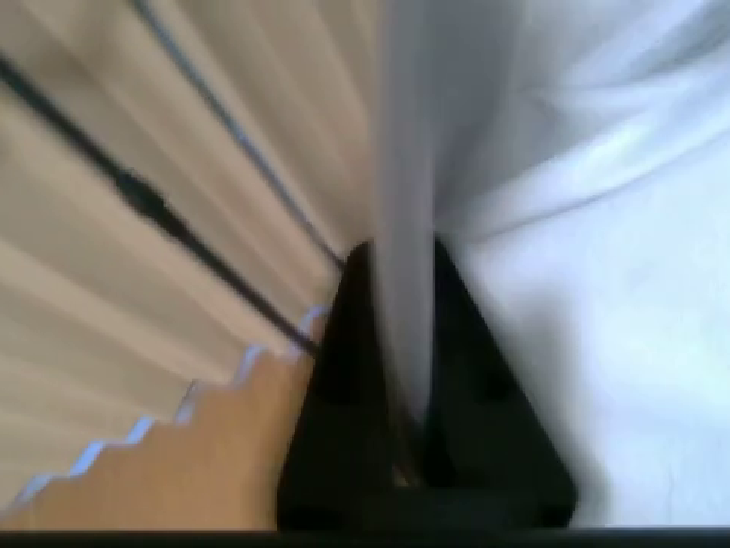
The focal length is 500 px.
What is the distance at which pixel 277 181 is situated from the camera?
0.87m

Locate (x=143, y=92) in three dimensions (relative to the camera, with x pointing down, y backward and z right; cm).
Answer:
(-25.5, -68.8, -31.0)

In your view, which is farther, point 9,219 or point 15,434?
point 15,434

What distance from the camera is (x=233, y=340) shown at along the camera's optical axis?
1219 mm

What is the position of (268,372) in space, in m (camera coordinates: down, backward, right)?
(0.255, -1.297, -0.253)

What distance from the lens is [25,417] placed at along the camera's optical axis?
105.6cm

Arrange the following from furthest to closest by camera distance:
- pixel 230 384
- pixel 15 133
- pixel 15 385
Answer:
pixel 230 384
pixel 15 385
pixel 15 133

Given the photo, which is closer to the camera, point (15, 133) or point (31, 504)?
point (15, 133)

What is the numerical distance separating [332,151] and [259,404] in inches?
27.16

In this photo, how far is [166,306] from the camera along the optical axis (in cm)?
101.4

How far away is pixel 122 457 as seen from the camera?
132.4 cm

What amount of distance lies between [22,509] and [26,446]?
0.36 m

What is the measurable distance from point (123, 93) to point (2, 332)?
50.1cm

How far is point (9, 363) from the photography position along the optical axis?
2.962ft

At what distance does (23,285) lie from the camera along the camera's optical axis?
835 millimetres

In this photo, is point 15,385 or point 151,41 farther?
point 15,385

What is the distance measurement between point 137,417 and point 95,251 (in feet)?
1.94

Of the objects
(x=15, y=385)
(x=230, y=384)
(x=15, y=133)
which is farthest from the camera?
(x=230, y=384)

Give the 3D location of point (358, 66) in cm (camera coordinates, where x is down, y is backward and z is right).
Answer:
(-32.3, -77.1, -1.1)

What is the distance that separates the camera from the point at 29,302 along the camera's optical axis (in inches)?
34.81

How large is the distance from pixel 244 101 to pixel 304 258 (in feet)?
1.30

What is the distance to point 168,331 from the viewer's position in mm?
1031

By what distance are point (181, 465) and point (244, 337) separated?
0.38 metres
